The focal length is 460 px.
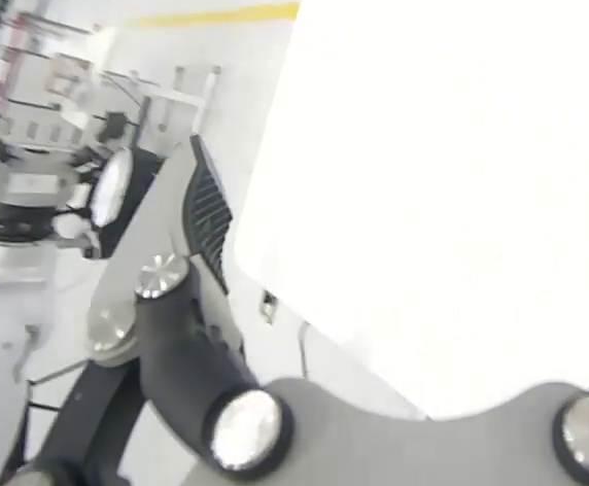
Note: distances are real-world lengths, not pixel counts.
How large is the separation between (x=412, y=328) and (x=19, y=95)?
11.225ft

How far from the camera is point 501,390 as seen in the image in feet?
1.471

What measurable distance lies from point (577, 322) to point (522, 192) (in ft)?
0.415

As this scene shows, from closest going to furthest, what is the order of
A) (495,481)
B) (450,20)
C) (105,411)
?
(495,481), (105,411), (450,20)

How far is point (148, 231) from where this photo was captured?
0.354 ft

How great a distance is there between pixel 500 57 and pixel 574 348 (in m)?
0.299

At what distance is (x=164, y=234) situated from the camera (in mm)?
106

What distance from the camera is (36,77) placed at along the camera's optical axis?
3.151 meters

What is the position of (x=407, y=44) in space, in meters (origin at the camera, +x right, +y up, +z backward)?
(0.147, 0.264, -0.573)

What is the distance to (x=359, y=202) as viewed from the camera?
0.640 meters

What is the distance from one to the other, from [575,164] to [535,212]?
0.201ft

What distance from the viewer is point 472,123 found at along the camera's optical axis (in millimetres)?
477

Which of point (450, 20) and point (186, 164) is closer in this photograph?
point (186, 164)

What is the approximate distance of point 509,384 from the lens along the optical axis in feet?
1.449

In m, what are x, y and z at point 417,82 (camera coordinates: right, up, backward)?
(0.154, 0.202, -0.554)

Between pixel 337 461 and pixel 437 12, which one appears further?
pixel 437 12

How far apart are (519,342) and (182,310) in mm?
417

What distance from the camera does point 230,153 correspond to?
2.626 m

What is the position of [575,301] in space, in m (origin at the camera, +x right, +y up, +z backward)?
(0.243, -0.056, -0.382)

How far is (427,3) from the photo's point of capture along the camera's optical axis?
0.543 m

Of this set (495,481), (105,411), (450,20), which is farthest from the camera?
(450,20)

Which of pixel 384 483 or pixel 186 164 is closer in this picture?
pixel 384 483

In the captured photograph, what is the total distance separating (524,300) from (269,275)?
18.47 inches
